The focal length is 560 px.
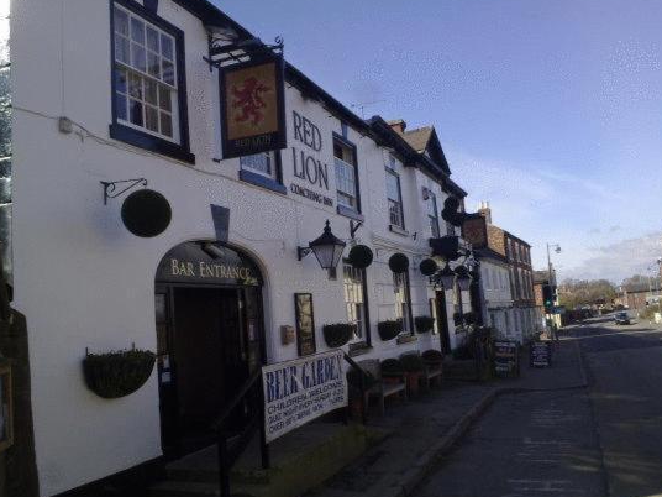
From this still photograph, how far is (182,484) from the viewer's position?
6052mm

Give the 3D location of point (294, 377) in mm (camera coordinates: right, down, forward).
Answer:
(-449, 1590, 6907)

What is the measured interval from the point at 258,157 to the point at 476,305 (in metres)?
17.3

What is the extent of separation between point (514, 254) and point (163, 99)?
3637cm

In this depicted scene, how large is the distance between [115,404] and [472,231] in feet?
57.1

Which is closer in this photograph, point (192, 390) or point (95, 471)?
point (95, 471)

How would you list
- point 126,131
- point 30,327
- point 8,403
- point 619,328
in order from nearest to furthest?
point 8,403 → point 30,327 → point 126,131 → point 619,328

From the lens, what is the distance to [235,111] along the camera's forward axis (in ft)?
25.4

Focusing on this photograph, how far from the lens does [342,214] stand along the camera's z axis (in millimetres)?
11870

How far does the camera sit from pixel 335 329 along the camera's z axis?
33.9 ft

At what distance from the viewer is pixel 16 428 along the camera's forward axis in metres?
4.01

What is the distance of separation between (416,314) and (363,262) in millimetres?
5035

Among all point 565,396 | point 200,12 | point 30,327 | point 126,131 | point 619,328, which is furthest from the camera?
point 619,328

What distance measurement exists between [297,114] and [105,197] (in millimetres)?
5395

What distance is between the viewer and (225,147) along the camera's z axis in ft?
25.4

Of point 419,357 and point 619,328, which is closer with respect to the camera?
point 419,357

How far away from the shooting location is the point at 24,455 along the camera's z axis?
407 centimetres

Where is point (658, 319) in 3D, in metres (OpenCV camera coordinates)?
(36.72, 7.97, 63.68)

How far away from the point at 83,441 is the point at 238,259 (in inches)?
147

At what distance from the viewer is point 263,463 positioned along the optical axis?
5.91 metres

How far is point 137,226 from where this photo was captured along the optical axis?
5.76 meters

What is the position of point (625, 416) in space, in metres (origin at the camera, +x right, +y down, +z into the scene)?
(5.50, 3.13, 10.57)

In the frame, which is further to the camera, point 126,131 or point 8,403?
point 126,131
